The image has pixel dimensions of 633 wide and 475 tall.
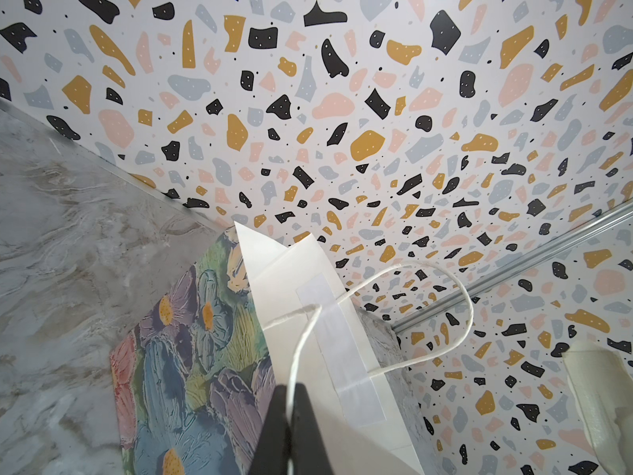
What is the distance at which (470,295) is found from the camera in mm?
885

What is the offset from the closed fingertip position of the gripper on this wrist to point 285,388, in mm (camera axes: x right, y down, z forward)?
(0, -6, -5)

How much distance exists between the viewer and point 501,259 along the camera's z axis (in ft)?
2.723

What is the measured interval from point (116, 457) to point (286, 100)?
49.8cm

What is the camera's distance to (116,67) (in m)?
0.378

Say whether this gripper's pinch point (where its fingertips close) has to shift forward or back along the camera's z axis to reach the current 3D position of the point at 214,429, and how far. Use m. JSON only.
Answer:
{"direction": "forward", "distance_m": 0.071}

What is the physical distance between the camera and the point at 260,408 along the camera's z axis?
14.3 centimetres

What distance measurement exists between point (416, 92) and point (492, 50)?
11.6 centimetres

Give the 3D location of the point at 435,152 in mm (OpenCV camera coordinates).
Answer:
(232, -156, 563)

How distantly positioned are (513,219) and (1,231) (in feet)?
3.203

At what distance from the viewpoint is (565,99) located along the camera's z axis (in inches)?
21.18

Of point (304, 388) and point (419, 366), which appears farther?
point (419, 366)

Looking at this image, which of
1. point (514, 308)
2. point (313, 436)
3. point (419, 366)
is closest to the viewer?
point (313, 436)

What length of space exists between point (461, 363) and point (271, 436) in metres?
0.933

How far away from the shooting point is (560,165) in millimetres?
637

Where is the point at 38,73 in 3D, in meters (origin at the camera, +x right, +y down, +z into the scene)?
(-0.415, -0.231, 0.361)

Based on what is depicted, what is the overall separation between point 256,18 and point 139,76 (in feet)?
0.642

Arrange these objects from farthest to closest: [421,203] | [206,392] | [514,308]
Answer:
[514,308], [421,203], [206,392]

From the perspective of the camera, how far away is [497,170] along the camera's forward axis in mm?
616

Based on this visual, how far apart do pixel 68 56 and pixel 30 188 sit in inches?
7.43

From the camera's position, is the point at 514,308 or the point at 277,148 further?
the point at 514,308

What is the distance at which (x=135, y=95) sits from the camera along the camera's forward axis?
0.401 metres

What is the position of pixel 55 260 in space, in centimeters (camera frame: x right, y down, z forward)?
(-33.7, 2.7, 30.6)

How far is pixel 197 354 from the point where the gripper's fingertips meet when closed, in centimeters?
13.0

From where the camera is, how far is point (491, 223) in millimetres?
724

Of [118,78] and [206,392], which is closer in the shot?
[206,392]

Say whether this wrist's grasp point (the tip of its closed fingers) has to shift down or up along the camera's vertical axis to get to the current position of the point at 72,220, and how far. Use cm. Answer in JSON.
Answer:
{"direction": "up", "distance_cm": 7.8}
